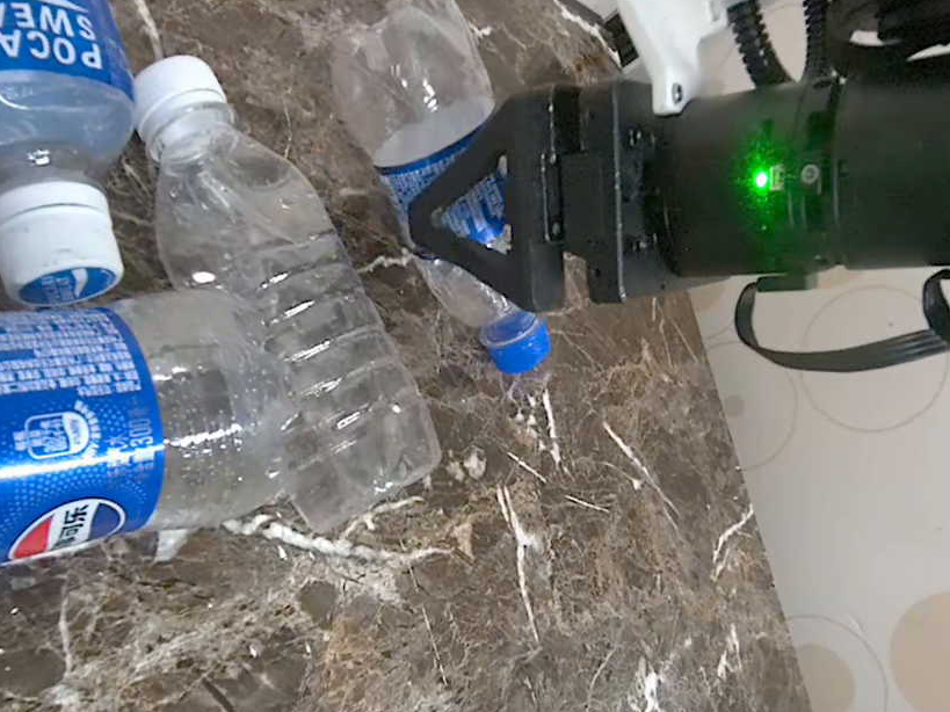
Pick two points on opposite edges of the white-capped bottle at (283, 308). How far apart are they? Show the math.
Physical span ≈ 15.6 cm
Edges: (151, 65), (386, 498)
Apparent span = √((386 − 151)² + (498 − 65)²) = 493 px
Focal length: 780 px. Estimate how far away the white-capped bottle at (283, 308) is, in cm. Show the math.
Depth = focal length × physical span ÷ apparent span = 780 × 15.6 ÷ 493 = 24.7 cm
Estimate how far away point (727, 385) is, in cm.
66.6
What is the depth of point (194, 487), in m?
0.20
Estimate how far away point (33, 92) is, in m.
0.20
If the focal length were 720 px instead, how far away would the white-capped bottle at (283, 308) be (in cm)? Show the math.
Depth = focal length × physical span ÷ apparent span = 720 × 15.6 ÷ 493 = 22.8 cm
